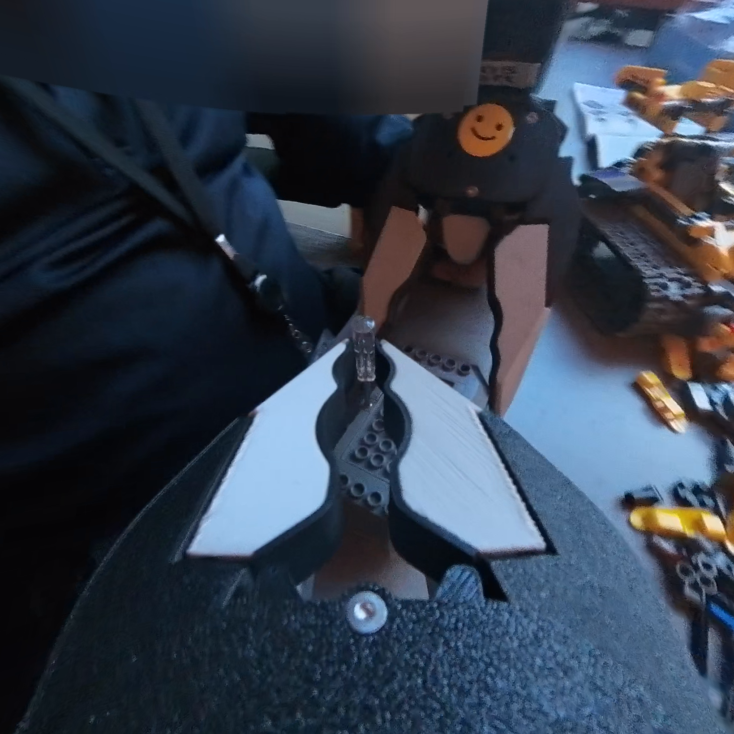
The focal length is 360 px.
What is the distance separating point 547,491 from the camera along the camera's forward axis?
0.243 ft

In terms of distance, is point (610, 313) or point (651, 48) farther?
point (651, 48)

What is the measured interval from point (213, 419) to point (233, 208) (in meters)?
0.15

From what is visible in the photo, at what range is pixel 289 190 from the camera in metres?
0.42

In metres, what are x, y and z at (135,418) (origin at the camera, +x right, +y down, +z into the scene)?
(-0.141, 0.032, 0.219)

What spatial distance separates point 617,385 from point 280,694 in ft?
0.83

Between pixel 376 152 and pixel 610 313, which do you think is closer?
pixel 610 313

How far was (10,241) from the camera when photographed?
7.22 inches

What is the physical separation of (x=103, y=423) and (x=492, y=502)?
0.753 feet

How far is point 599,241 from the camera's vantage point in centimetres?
25.9

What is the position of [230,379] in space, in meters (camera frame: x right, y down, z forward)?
(-0.095, 0.009, 0.250)

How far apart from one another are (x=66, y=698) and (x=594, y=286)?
326 mm

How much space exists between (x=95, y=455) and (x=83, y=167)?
0.16 m

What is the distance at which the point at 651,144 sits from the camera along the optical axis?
263 millimetres

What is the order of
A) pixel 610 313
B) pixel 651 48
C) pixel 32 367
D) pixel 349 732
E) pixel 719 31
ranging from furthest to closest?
1. pixel 651 48
2. pixel 719 31
3. pixel 610 313
4. pixel 32 367
5. pixel 349 732

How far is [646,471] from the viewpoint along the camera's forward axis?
193mm

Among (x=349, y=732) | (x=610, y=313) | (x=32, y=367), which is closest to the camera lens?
(x=349, y=732)

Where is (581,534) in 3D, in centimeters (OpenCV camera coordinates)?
(4.0, 3.1, 6.5)

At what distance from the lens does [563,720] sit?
4.0 centimetres

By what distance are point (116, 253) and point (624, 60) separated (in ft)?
2.84

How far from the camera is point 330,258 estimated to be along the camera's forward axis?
139.7cm

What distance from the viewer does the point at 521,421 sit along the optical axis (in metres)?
0.21

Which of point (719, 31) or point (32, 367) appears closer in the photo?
point (32, 367)
